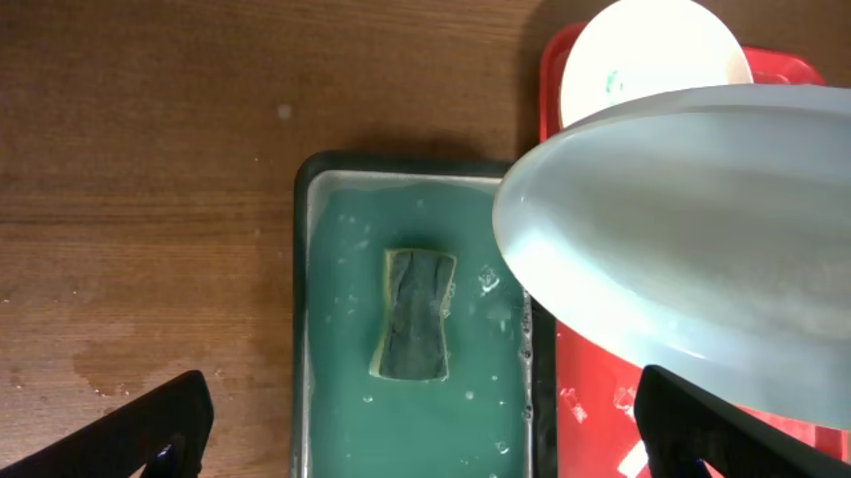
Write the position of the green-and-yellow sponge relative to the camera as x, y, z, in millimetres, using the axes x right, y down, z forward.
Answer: (-11, 52, 293)
